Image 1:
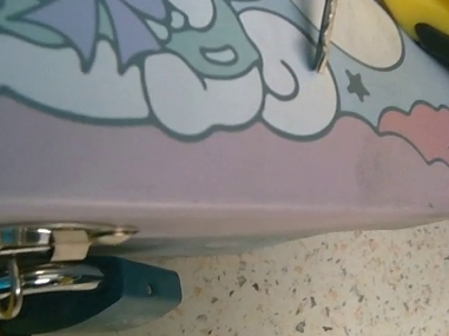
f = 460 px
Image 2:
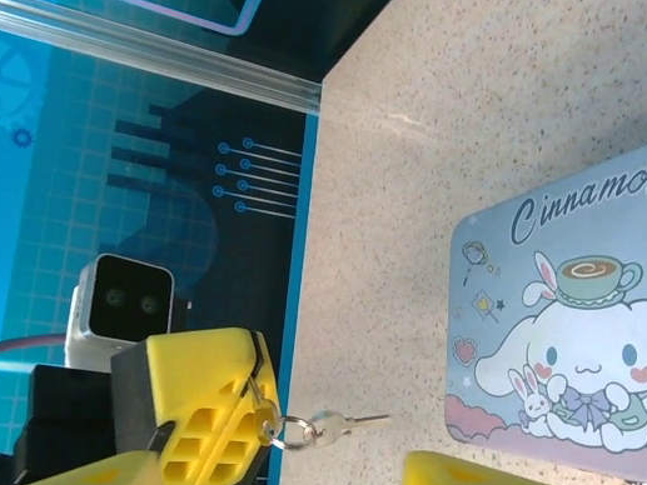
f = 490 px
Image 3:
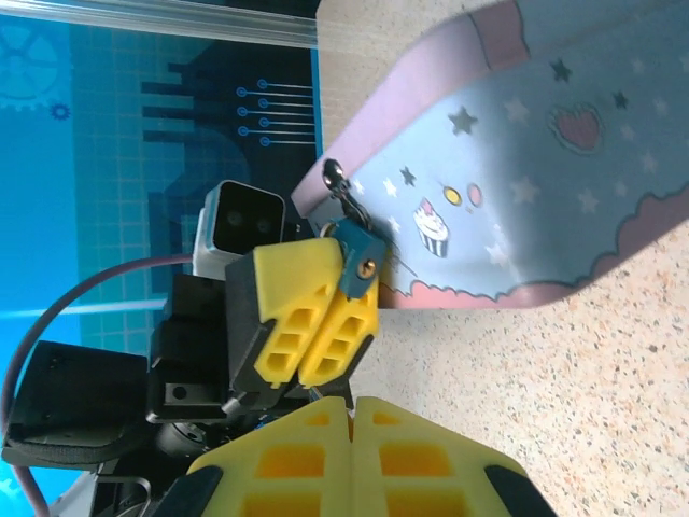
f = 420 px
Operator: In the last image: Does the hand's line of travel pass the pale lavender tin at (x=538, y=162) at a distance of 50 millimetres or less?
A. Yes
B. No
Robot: B.
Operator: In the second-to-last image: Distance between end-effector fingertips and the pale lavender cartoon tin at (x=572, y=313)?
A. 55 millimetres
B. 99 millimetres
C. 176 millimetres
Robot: C.
